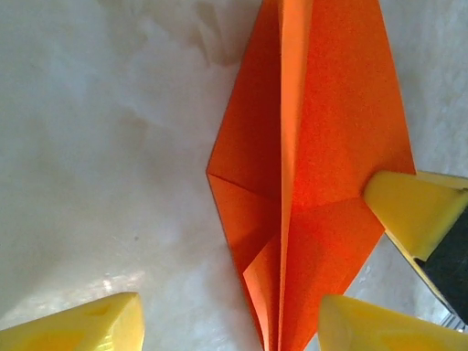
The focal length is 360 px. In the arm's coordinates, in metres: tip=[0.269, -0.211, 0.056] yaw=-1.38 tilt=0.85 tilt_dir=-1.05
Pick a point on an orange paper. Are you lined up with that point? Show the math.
Orange paper: at (313, 122)
Going straight down, the gripper lands at: (138, 262)
Gap right in the image ~ 0.080 m
Gap up in the image ~ 0.046 m
Image right, in the arm's axes = (cos(yaw), sin(yaw)) = (cos(-1.38), sin(-1.38)) = (0.190, -0.982)
Image up, in the arm's axes = (-sin(yaw), cos(yaw)) = (0.982, 0.190)
Move = gap right * image right + gap up * image up = 0.080 * (0.190, -0.982) + 0.046 * (0.982, 0.190) = (0.060, -0.070) m
New position = tip + move = (0.269, -0.211) + (0.060, -0.070) = (0.329, -0.281) m
Length of the move = sqrt(0.060**2 + (-0.070)**2) = 0.092 m
Lined up (within 0.02 m)? 0.092 >= 0.02, so no
